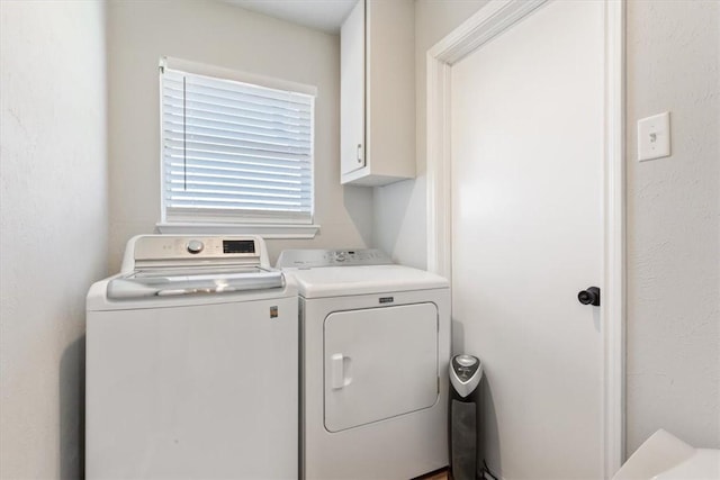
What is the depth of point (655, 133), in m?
0.901
